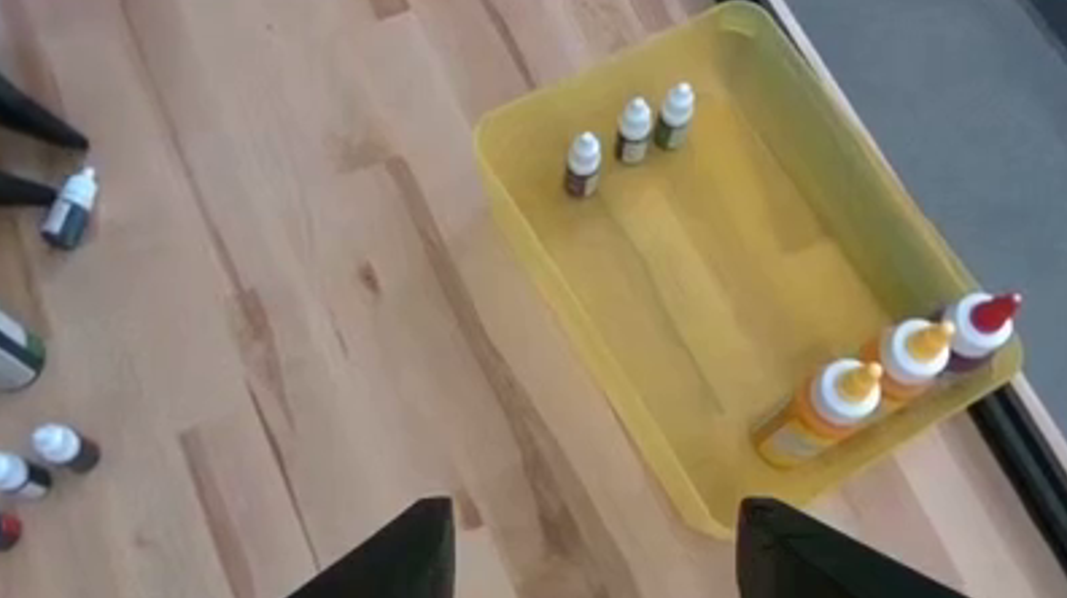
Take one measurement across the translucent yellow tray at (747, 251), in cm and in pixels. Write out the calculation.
Real size ≈ 19.6 cm
Edge pixels: (583, 351), (879, 164)
Size in the image = √((879 - 583)² + (351 - 164)²) = 350 px
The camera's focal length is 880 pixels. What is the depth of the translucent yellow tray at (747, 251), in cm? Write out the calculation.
Depth = focal length · real size / size in the image = 880 · 19.6 / 350 = 49.3 cm
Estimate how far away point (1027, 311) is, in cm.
145.1
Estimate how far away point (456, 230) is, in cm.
51.2
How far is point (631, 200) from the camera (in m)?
0.52
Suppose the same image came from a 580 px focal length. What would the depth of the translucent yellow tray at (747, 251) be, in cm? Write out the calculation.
Depth = focal length · real size / size in the image = 580 · 19.6 / 350 = 32.5 cm
